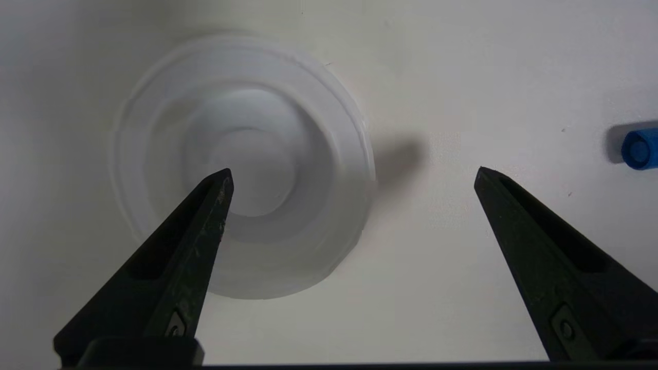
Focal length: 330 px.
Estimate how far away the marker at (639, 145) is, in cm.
14.5
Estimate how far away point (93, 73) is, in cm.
16.1
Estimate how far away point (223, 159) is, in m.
0.17
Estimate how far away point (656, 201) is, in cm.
15.5
